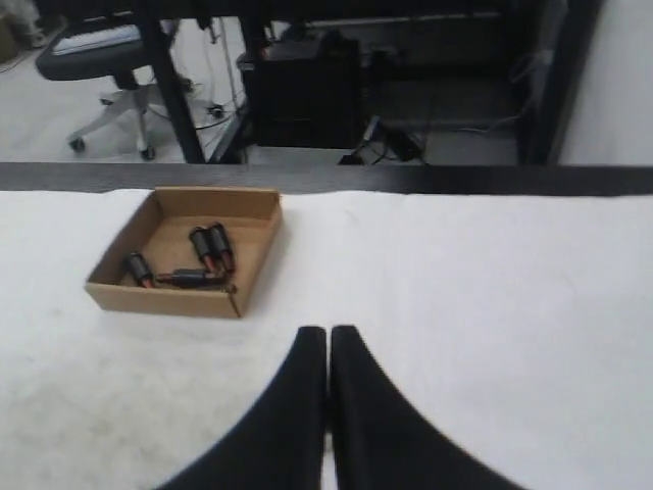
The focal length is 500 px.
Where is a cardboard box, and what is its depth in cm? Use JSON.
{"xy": [157, 230], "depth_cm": 57.0}
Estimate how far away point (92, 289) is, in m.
0.48
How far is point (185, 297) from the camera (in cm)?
46.9
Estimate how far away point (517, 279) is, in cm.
46.6
